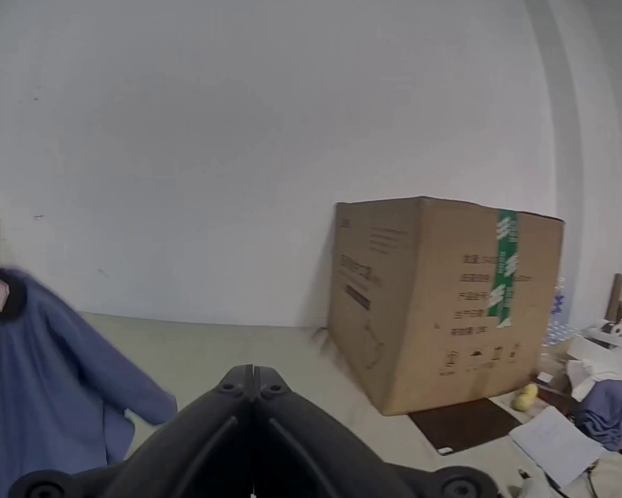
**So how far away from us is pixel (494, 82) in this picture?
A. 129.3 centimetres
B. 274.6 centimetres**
A

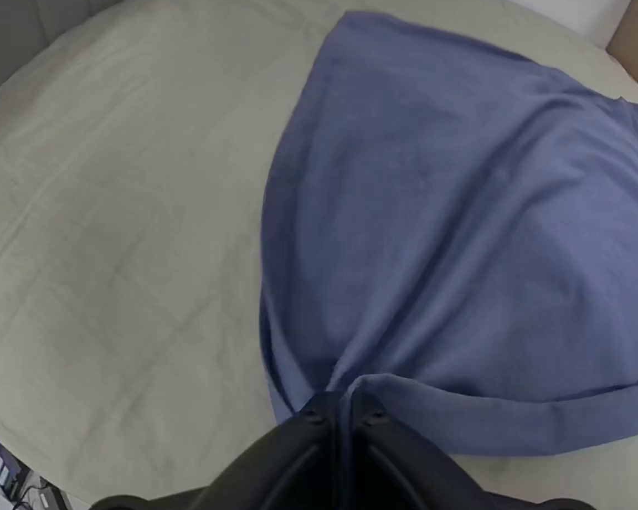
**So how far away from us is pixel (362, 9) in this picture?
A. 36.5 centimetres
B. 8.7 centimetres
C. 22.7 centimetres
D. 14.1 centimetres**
A

